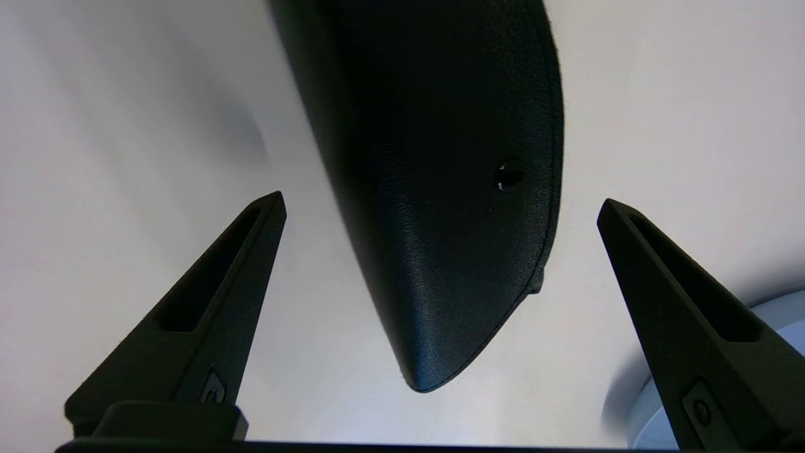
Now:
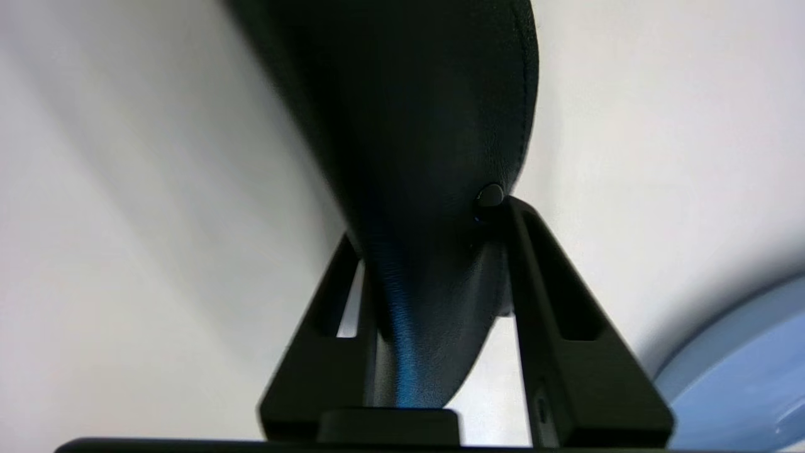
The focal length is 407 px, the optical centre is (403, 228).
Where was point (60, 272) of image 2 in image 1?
[100, 267]
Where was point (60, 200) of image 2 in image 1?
[110, 202]
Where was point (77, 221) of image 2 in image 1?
[122, 222]
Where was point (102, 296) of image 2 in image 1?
[136, 292]
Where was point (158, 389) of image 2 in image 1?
hidden
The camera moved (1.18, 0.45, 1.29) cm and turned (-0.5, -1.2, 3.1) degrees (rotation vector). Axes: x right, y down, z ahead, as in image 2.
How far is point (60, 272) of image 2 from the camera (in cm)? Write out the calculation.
Match in image 1: (100, 267)
Lens distortion: small
Without the rotation = (100, 267) rotated by (0.5, 1.2, -3.1) degrees = (116, 279)
Disparity in x = 116 - 60 = 56 px
Pixels from centre = 116 - 403 = -287 px
Depth = (focal length * move right - pixels from centre * move ahead) / disparity = (407 * 1.18 - (-287) * 1.29) / 56 = (480.26 - (-370.23)) / 56 = 850.49 / 56 = 15.2 cm
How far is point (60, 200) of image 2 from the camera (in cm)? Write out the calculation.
Match in image 1: (110, 202)
Lens distortion: small
Without the rotation = (110, 202) rotated by (0.5, 1.2, -3.1) degrees = (122, 214)
Disparity in x = 122 - 60 = 62 px
Pixels from centre = 122 - 403 = -281 px
Depth = (focal length * move right - pixels from centre * move ahead) / disparity = (407 * 1.18 - (-281) * 1.29) / 62 = (480.26 - (-362.49)) / 62 = 842.75 / 62 = 13.6 cm
